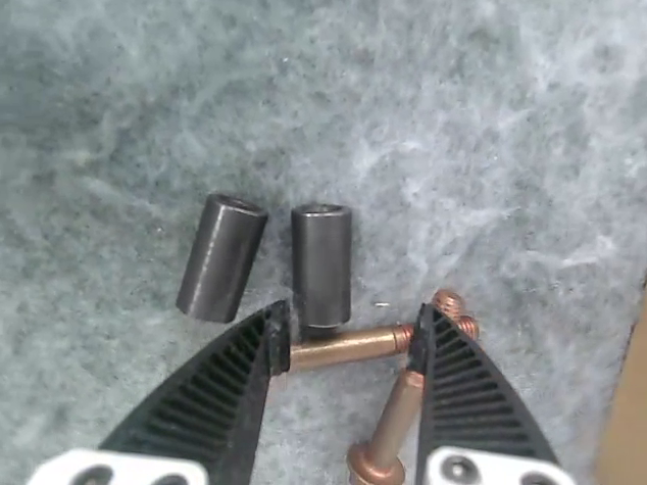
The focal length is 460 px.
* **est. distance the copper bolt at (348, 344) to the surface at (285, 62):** 9 cm
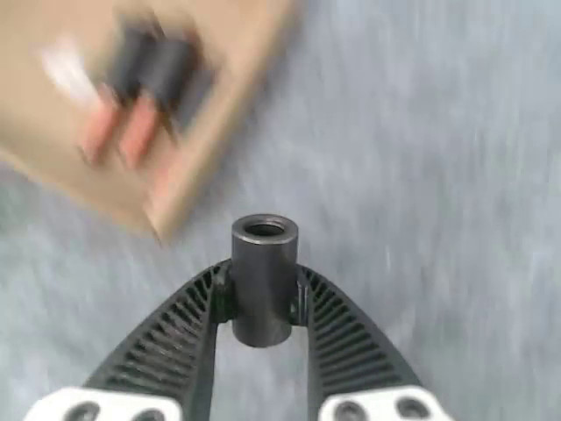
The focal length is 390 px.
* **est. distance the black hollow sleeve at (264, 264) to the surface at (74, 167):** 13 cm
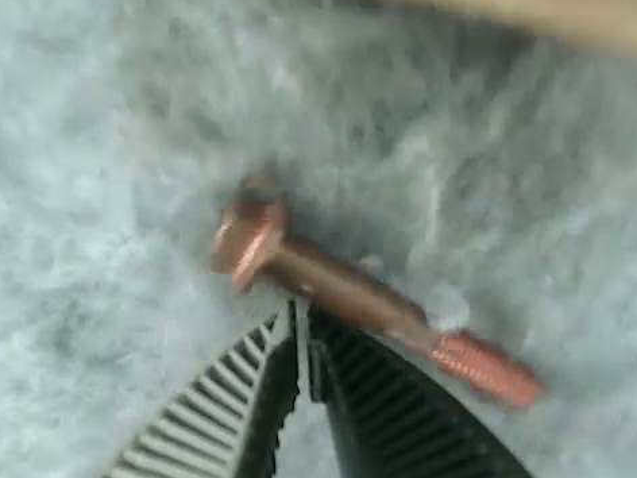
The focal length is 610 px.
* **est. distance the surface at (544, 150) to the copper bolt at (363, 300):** 5 cm
